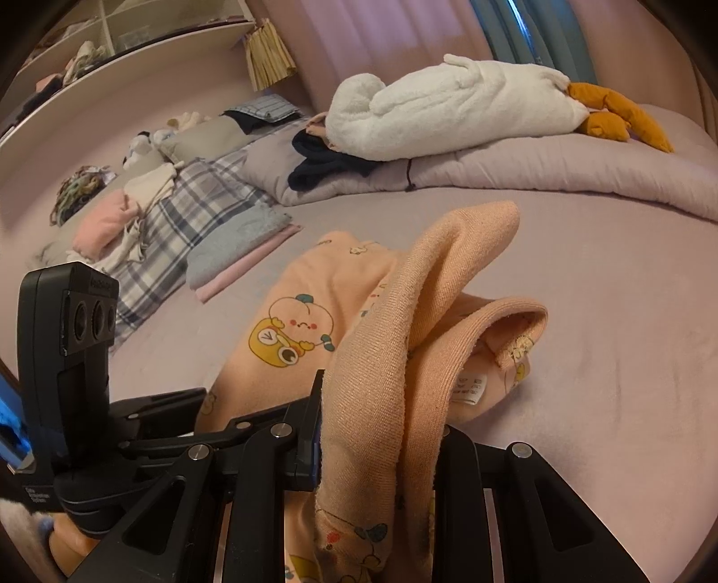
What's the depth of point x=544, y=393 in this frame? Give it in mm. No need to be exact.
146 mm.
What's the depth of point x=518, y=276 in this frame? Give it in mm. No need to be exact.
234 mm.
What's the depth of point x=573, y=158 in this frame? Give it in mm. No need to be exact.
273 mm.
What's the depth of point x=150, y=285 in this frame? Give it in mm. No need to be exact.
540 mm.
What's the depth of point x=273, y=332 in this frame? Give it in mm. No need to be exact.
143 mm.
